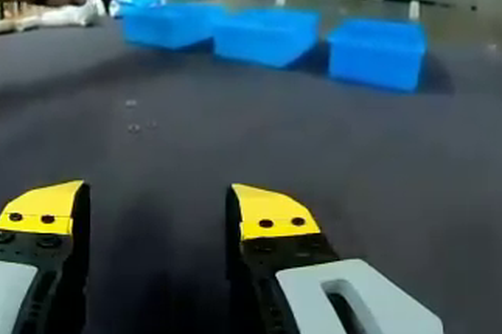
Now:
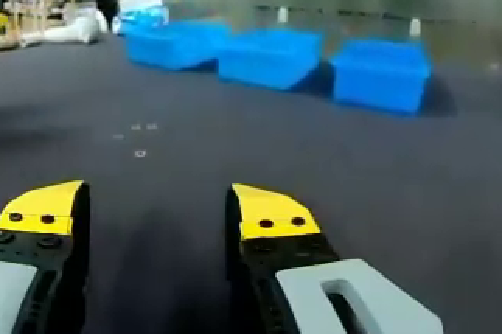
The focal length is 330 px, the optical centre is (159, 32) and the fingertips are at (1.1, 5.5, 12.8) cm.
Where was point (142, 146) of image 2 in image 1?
[137, 123]
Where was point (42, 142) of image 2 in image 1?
[41, 127]
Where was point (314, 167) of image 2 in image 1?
[310, 143]
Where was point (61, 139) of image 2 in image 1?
[59, 123]
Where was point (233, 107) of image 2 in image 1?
[231, 87]
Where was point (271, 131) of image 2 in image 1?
[266, 108]
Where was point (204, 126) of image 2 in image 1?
[200, 104]
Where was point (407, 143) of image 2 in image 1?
[404, 123]
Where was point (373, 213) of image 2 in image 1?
[370, 191]
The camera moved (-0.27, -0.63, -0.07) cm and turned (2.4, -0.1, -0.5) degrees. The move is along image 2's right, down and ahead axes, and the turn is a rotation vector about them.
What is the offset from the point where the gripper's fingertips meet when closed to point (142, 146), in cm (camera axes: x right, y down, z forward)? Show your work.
Same point in image 1: (137, 123)
Lens distortion: small
Without the rotation = (137, 123) rotated by (-2.4, 0.1, 0.5) degrees = (136, 138)
Parallax in y = 138 - 146 = -8 px, too small to triangulate
Estimated depth: about 27.1 cm
Right of the camera: about -1.5 cm
Down from the camera: about 9.8 cm
Offset = (right, down, depth) - fingertips = (-1.5, 9.8, 27.1) - (1.1, 5.5, 12.8) = (-2.6, 4.3, 14.3) cm
If I closed now, would that point be between the fingertips? no
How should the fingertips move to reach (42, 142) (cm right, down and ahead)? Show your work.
Same point in image 1: (41, 127)
Lens distortion: too large to triangulate
Estimated depth: about 27.1 cm
Right of the camera: about -10.4 cm
Down from the camera: about 9.8 cm
Offset = (right, down, depth) - fingertips = (-10.4, 9.8, 27.1) - (1.1, 5.5, 12.8) = (-11.5, 4.3, 14.3) cm
If I closed now, would that point be between the fingertips? no
